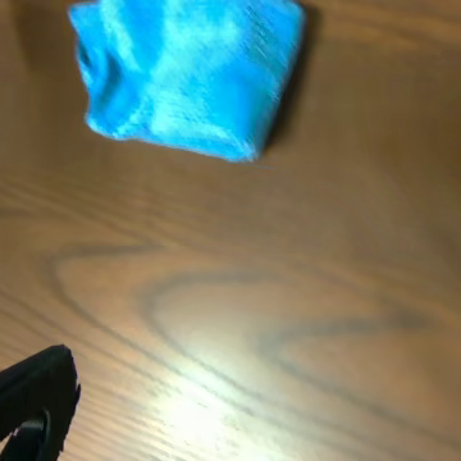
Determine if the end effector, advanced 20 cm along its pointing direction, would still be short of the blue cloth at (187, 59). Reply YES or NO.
YES
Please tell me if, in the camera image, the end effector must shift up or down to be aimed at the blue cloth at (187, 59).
Up
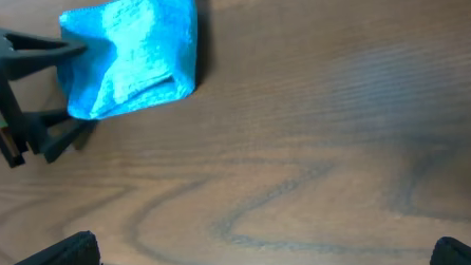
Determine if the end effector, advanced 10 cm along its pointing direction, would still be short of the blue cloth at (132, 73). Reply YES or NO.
YES
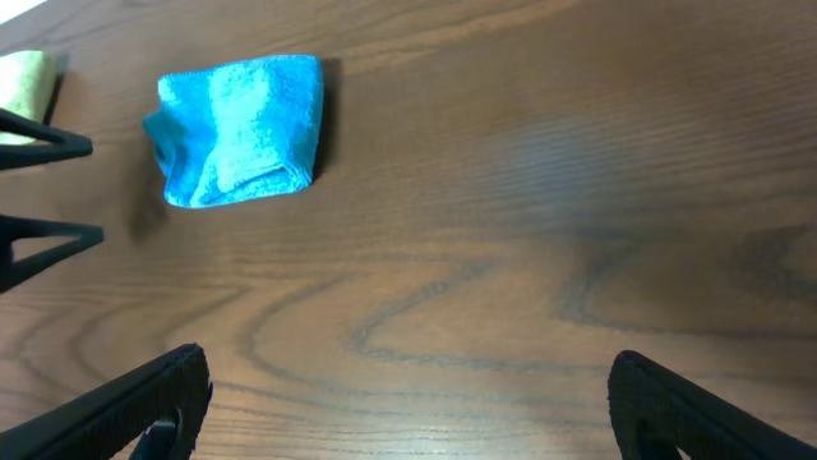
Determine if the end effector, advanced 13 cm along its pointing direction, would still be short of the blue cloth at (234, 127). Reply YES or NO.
YES
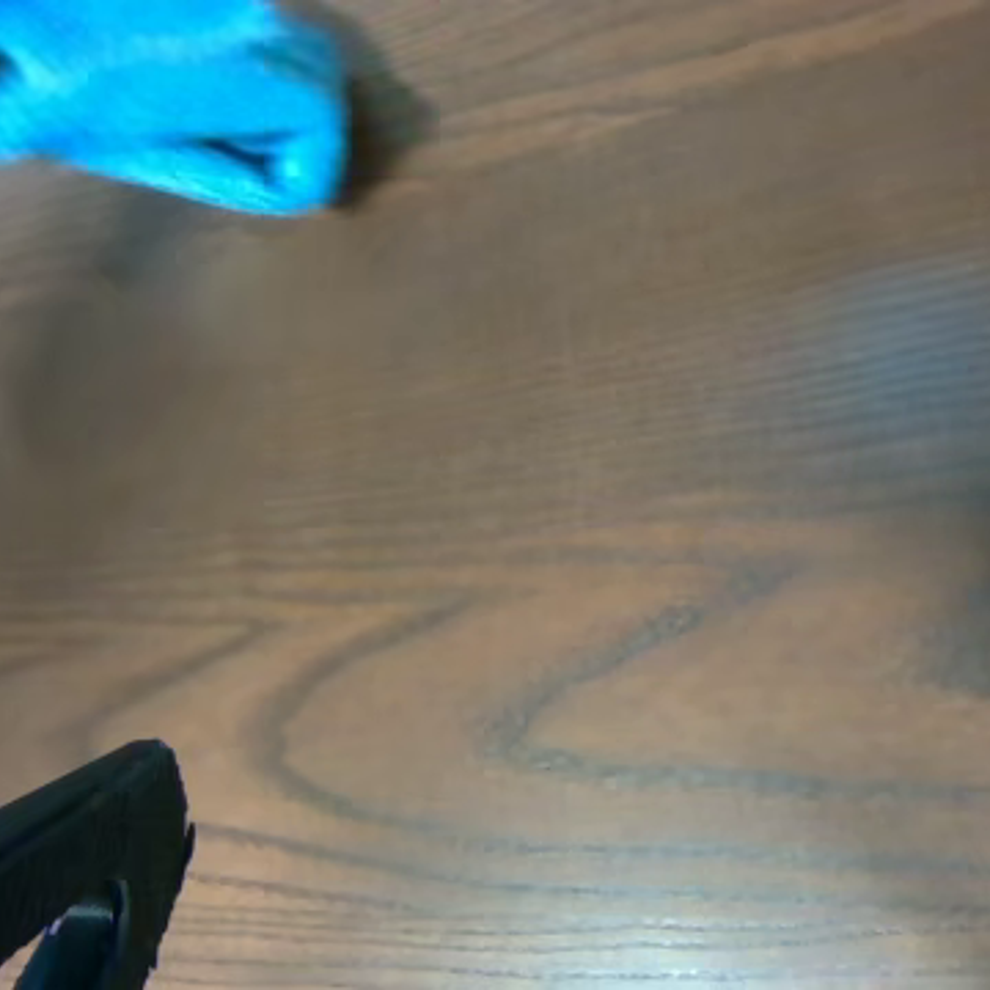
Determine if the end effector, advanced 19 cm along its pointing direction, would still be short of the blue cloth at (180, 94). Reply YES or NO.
YES
